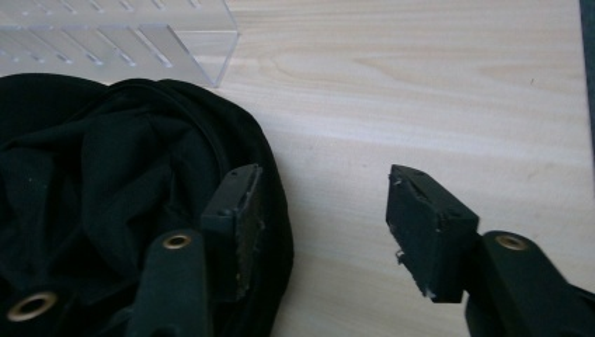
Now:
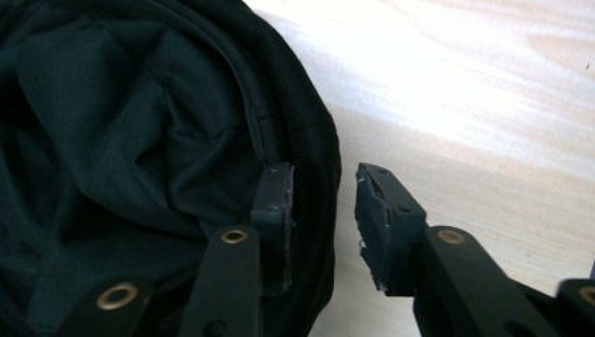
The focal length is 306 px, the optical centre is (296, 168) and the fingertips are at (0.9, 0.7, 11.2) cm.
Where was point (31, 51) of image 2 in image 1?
[98, 124]
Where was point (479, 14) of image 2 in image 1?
[436, 60]
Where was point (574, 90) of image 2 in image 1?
[527, 98]
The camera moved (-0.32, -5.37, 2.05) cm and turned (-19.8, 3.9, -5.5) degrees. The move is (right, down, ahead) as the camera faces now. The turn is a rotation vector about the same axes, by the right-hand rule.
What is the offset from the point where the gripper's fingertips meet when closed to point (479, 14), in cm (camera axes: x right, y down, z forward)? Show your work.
Same point in image 1: (436, 60)
Lens distortion: small
Without the rotation = (436, 60) rotated by (19.8, -3.9, 5.5) degrees = (453, -58)
Disparity in y = -58 − 14 = -72 px
Pixels from centre = -58 − 168 = -226 px
Depth = (focal length × move down − pixels from centre × move ahead) ÷ disparity = (306 × (-5.37) − (-226) × 2.05) ÷ (-72) = (-1643.22 − (-463.3)) ÷ (-72) = -1179.92 ÷ (-72) = 16.4 cm
Right of the camera = (x − centre x) × depth ÷ focal length = (479 − 296) × 16.4 ÷ 306 = 9.8 cm
Down from the camera = (y − centre y) × depth ÷ focal length = (14 − 168) × 16.4 ÷ 306 = -8.3 cm
From the fingertips = (right, down, depth) − fingertips = (9.8, -8.3, 16.4) − (0.9, 0.7, 11.2) = (8.9, -9.0, 5.2) cm
Is that point where the fingertips would close? no
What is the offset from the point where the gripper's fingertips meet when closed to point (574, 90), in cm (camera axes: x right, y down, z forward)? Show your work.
Same point in image 1: (527, 98)
Lens distortion: small
Without the rotation = (527, 98) rotated by (19.8, -3.9, 5.5) degrees = (535, 5)
Disparity in y = 5 − 90 = -85 px
Pixels from centre = 5 − 168 = -163 px
Depth = (focal length × move down − pixels from centre × move ahead) ÷ disparity = (306 × (-5.37) − (-163) × 2.05) ÷ (-85) = (-1643.22 − (-334.15)) ÷ (-85) = -1309.07 ÷ (-85) = 15.4 cm
Right of the camera = (x − centre x) × depth ÷ focal length = (574 − 296) × 15.4 ÷ 306 = 14.0 cm
Down from the camera = (y − centre y) × depth ÷ focal length = (90 − 168) × 15.4 ÷ 306 = -3.9 cm
From the fingertips = (right, down, depth) − fingertips = (14.0, -3.9, 15.4) − (0.9, 0.7, 11.2) = (13.1, -4.6, 4.2) cm
Is that point where the fingertips would close? no
